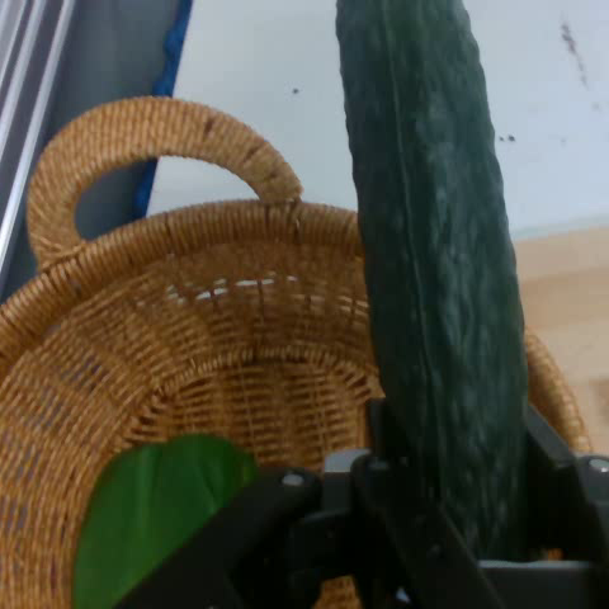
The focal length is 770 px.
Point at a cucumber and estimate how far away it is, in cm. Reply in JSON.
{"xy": [447, 329], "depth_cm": 14.2}
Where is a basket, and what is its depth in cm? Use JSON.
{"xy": [213, 317], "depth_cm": 35.6}
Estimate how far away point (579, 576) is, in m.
0.11
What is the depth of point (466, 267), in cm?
14.4
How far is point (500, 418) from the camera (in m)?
0.14
